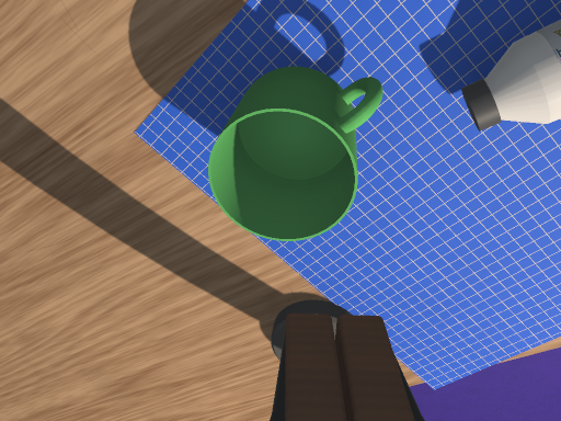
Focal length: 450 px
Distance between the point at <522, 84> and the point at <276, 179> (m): 0.177
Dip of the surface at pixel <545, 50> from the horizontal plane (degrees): 54
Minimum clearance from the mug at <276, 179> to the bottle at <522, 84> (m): 0.052
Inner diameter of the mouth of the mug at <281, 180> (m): 0.086
